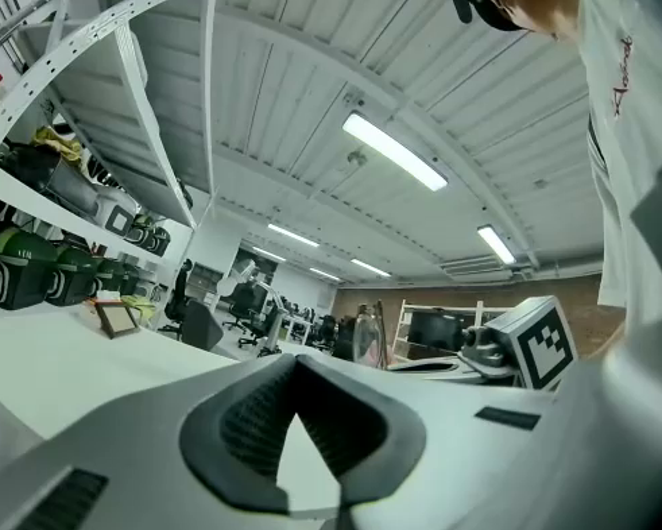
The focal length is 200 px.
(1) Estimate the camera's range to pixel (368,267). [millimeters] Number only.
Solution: 4764
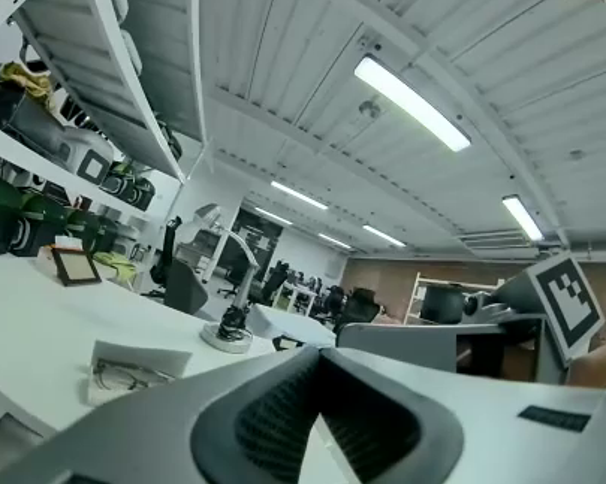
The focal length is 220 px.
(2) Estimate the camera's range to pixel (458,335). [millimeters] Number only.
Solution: 109
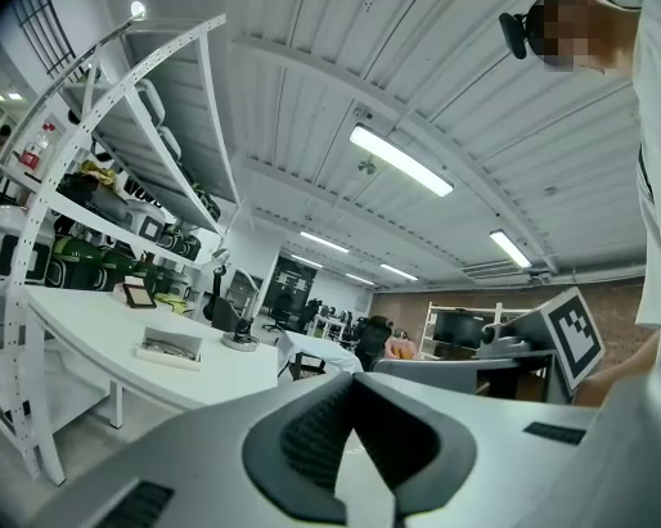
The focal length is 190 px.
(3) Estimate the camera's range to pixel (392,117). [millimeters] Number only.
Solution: 1417
